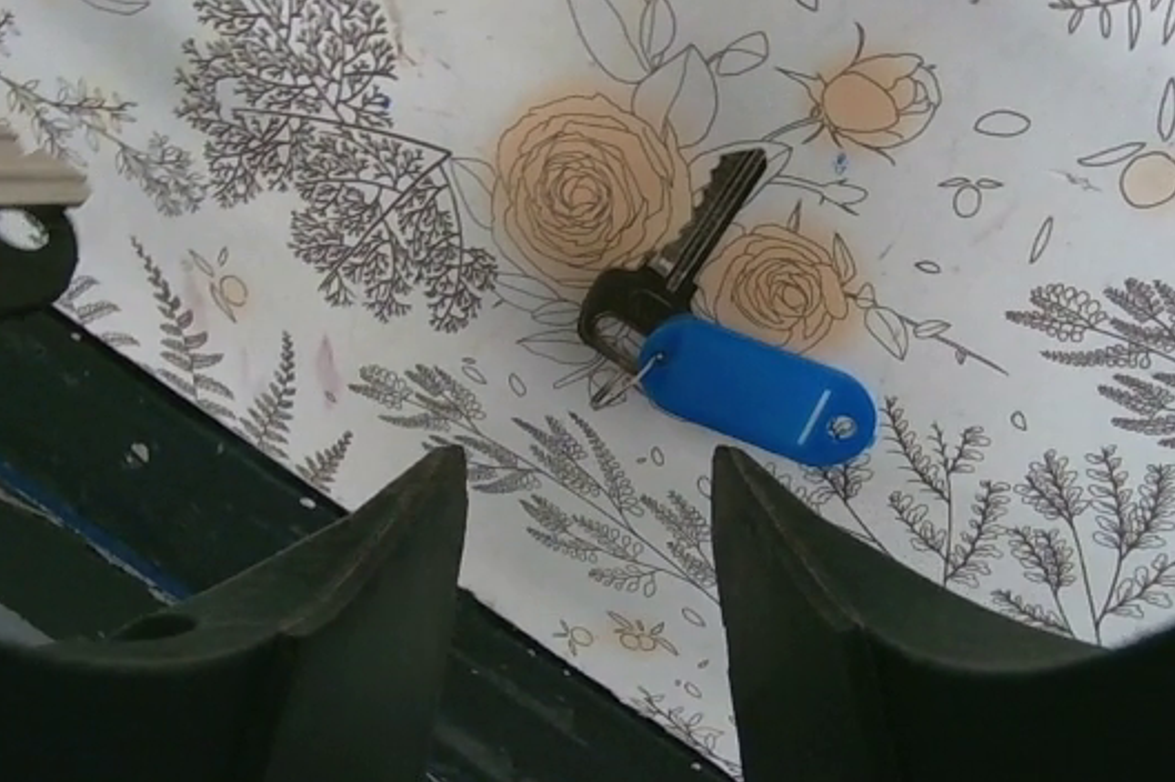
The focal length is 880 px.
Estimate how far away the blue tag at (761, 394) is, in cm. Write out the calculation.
Real span ≈ 4.9 cm
Opposite edges: (643, 350), (872, 436)
Span in pixels = sqrt((872 - 643)^2 + (436 - 350)^2) = 245 px
Distance = focal length * real span / span in pixels = 880 * 4.9 / 245 = 17.6 cm
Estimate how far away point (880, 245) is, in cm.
16.0
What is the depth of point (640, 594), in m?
0.210
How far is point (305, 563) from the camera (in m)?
0.093
